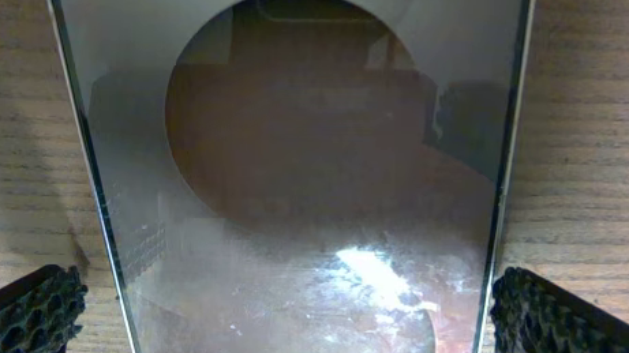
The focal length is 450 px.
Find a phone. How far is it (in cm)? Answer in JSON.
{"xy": [292, 26], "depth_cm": 7.7}
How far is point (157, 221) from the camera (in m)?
0.09
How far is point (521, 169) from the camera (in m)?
0.09
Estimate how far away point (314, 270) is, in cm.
9.5
